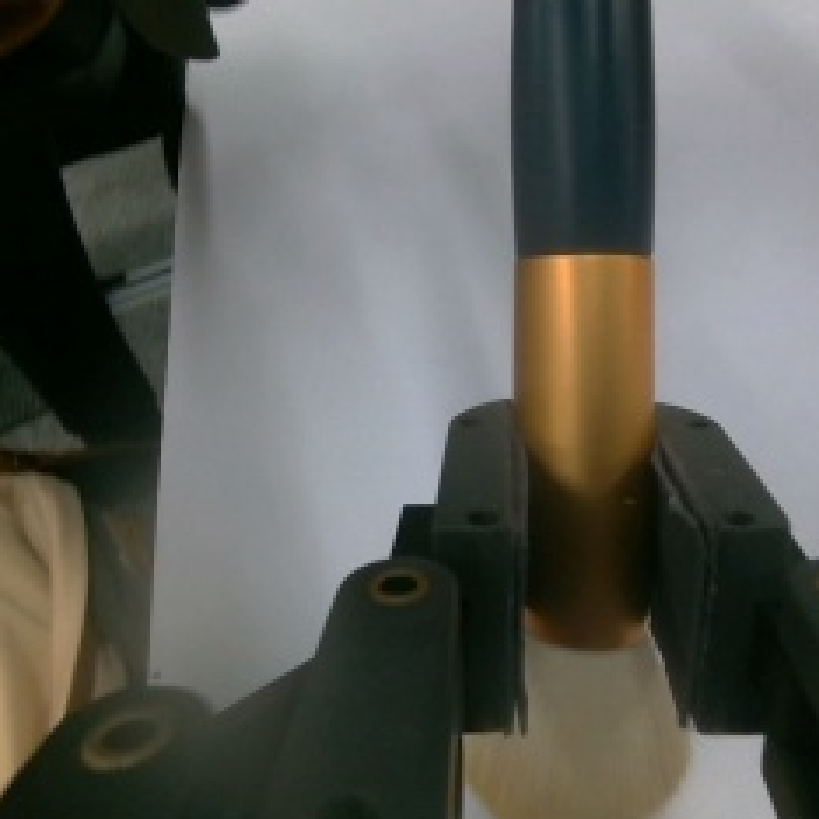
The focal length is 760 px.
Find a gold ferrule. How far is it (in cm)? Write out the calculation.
Pixel: (586, 295)
Endpoints: (584, 257), (584, 645)
Span in the image = 645 - 257 = 388 px
Actual span ≈ 4.1 cm
Depth = focal length · actual span / span in the image = 760 · 4.1 / 388 = 8.0 cm
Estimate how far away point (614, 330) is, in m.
0.07
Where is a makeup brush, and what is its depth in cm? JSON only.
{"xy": [568, 778], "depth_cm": 7.7}
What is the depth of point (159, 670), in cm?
18.8
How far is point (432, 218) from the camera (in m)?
0.27
